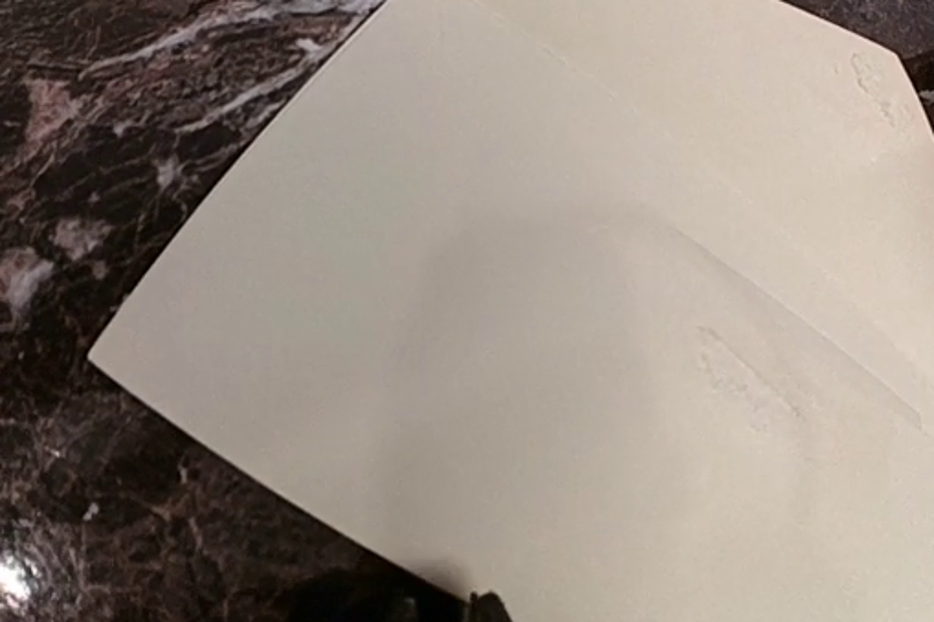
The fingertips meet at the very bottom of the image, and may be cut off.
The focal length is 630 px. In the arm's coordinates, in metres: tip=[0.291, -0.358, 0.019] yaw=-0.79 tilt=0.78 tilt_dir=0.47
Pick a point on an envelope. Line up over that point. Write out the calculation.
Envelope: at (580, 298)
Spot straight below the gripper: (437, 614)
Gap right in the picture ~ 0.028 m
Gap up in the picture ~ 0.058 m
Picture right, in the arm's axes = (cos(yaw), sin(yaw)) = (cos(-0.79), sin(-0.79)) = (0.704, -0.710)
Picture up, in the arm's axes = (-sin(yaw), cos(yaw)) = (0.710, 0.704)
Move = gap right * picture right + gap up * picture up = 0.028 * (0.704, -0.710) + 0.058 * (0.710, 0.704) = (0.061, 0.021) m
Goal = tip + move = (0.291, -0.358) + (0.061, 0.021) = (0.352, -0.337) m
Length of the move = sqrt(0.061**2 + 0.021**2) = 0.065 m
Lined up before the move (within 0.02 m)? 0.065 >= 0.02, so no
